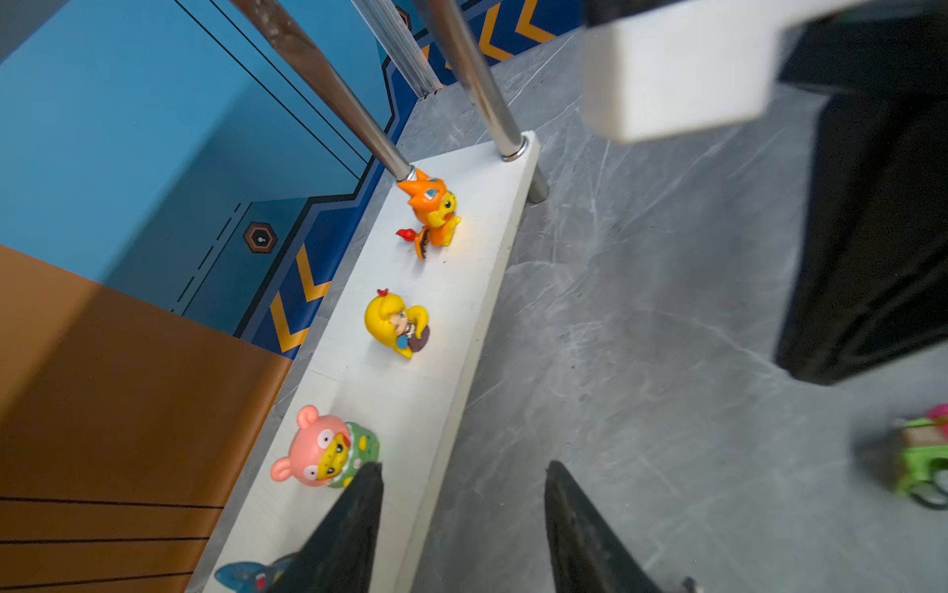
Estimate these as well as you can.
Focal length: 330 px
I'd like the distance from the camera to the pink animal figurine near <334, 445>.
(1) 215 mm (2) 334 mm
1

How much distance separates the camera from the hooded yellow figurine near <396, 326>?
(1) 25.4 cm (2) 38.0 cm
1

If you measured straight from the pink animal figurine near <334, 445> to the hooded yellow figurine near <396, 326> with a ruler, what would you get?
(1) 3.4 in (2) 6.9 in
1

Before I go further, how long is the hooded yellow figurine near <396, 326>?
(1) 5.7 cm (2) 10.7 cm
1

